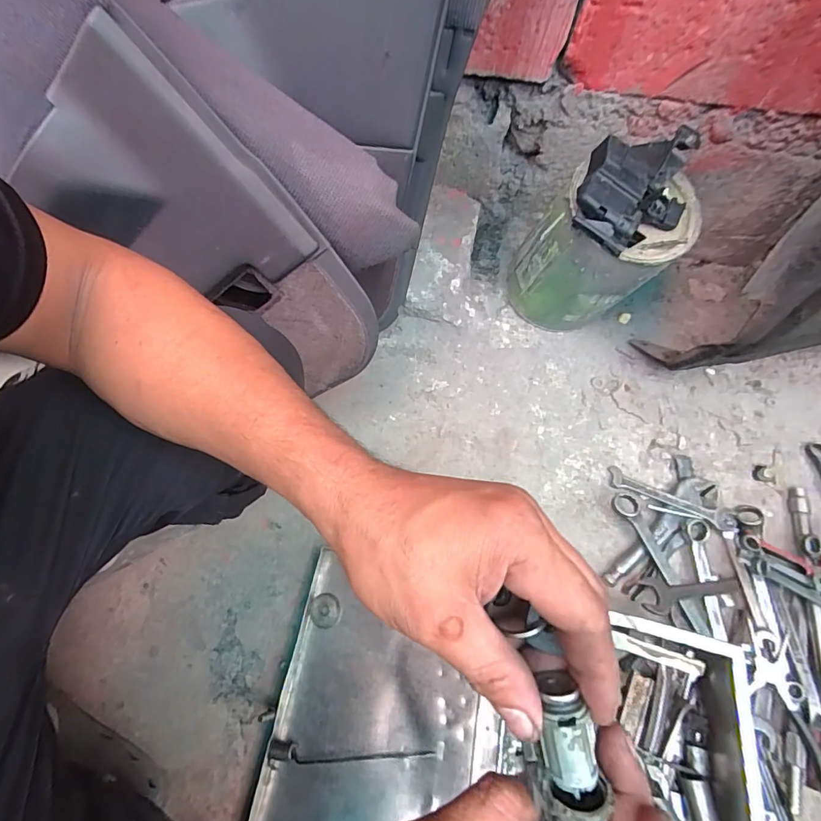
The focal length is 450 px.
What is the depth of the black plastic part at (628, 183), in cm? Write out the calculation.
Edge pixels: (615, 135), (616, 257)
Actual span across the line of sight ≈ 14.6 cm
Apparent span = sqrt((616 - 615)^2 + (257 - 135)^2) = 122 px
Depth = focal length * actual span / apparent span = 450 * 14.6 / 122 = 53.9 cm
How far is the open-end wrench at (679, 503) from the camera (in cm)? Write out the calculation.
Edge pixels: (608, 478), (735, 528)
Actual span across the line of sight ≈ 19.1 cm
Apparent span = sqrt((735 - 608)^2 + (528 - 478)^2) = 136 px
Depth = focal length * actual span / apparent span = 450 * 19.1 / 136 = 63.2 cm
